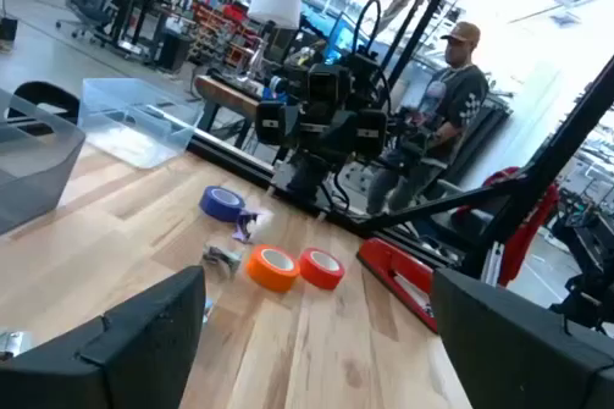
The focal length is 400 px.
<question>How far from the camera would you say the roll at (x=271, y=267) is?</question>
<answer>About 0.456 m</answer>
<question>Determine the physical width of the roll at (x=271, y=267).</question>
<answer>About 0.059 m</answer>
